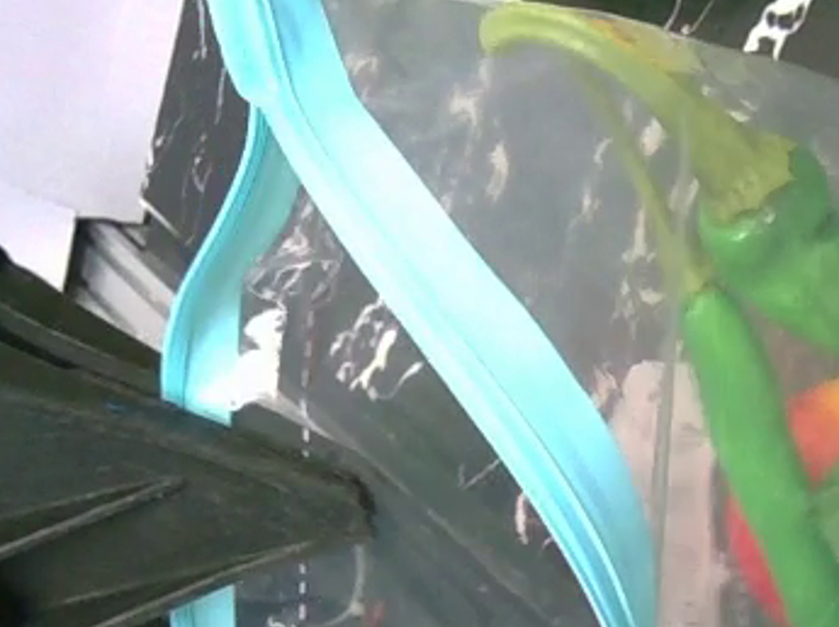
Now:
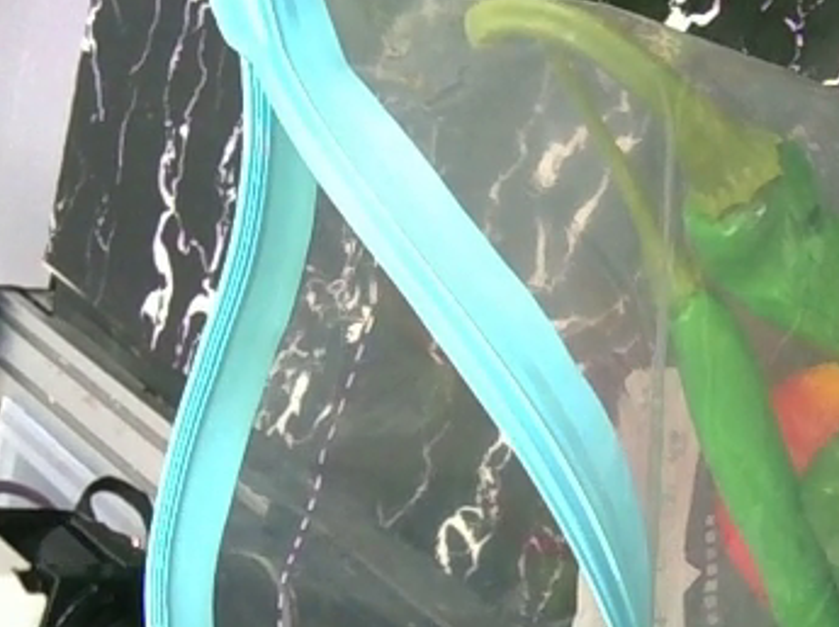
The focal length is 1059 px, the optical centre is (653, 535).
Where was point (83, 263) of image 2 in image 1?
[178, 202]
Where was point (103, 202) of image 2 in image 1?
[201, 141]
